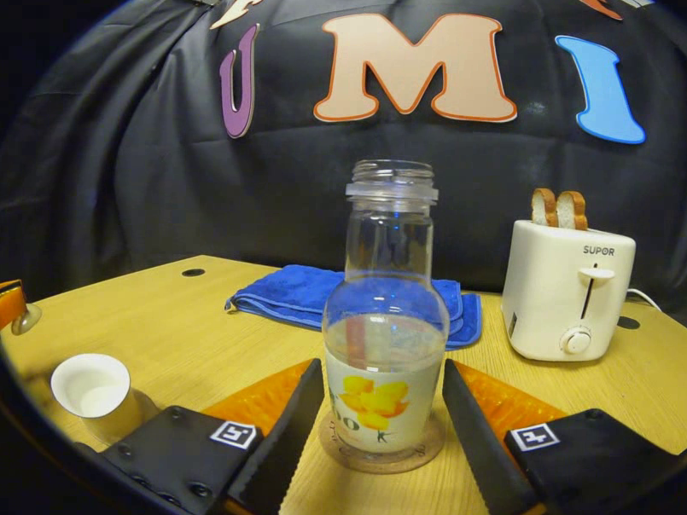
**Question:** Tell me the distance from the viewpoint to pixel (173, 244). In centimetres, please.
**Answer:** 77.0 centimetres

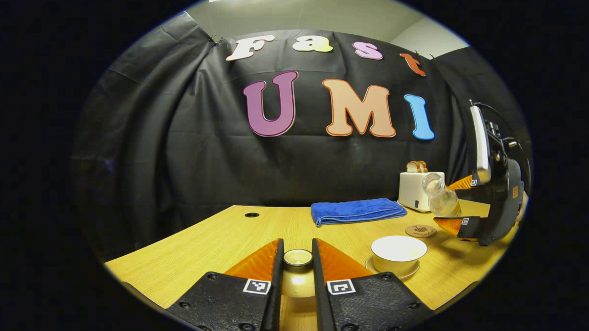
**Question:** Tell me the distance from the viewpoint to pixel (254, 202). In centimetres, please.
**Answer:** 65.9 centimetres

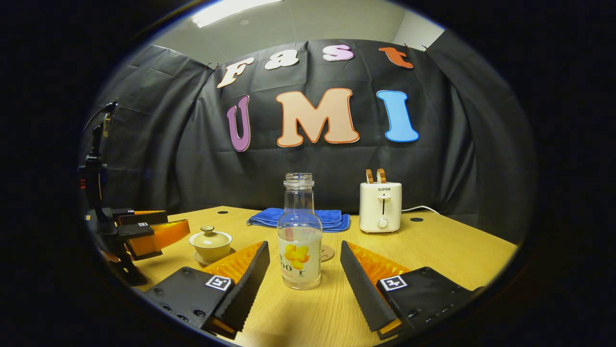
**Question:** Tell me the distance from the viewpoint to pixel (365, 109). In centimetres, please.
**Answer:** 58.6 centimetres

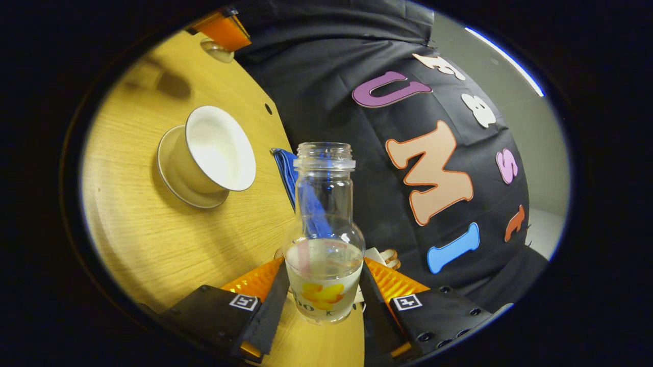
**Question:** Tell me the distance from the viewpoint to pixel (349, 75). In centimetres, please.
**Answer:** 57.5 centimetres

